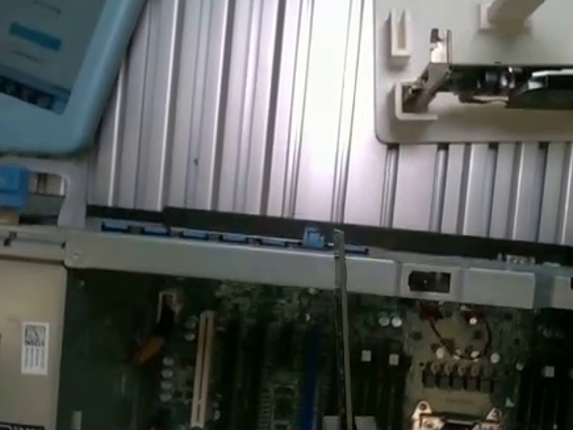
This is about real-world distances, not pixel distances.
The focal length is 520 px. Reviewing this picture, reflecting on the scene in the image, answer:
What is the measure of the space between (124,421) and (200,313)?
0.092 metres

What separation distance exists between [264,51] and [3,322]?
0.272m

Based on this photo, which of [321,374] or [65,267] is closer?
[65,267]

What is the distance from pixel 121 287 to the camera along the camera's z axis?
0.324 m

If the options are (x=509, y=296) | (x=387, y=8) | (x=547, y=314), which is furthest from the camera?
(x=387, y=8)

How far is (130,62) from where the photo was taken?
1.383 feet

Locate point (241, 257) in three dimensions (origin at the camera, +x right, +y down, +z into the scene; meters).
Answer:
(-0.021, 0.020, 0.243)

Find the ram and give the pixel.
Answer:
[342, 355]

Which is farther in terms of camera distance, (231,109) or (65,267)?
(231,109)

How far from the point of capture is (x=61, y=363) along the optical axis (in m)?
0.254

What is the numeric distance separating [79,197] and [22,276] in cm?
17.1

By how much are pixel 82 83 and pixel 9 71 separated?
5.6 centimetres

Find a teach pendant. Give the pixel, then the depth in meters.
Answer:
(12, 12), 0.398 meters

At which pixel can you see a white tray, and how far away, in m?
(418, 117), 0.366 m

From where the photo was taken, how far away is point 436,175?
0.406 m

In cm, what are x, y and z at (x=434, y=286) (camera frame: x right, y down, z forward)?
(7.0, 3.3, 23.9)

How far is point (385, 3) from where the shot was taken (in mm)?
406

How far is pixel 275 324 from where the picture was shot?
39.4 centimetres

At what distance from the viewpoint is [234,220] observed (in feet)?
1.315

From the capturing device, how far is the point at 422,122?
15.90 inches
